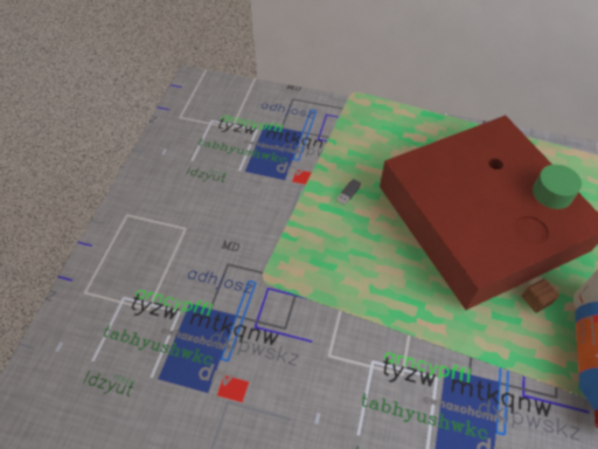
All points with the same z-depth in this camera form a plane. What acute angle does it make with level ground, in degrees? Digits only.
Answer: 34
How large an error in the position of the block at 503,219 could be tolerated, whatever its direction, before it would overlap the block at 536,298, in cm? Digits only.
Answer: 1.0
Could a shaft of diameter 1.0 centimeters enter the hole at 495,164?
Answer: yes
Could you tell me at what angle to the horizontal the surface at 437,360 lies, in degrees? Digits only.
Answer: 0
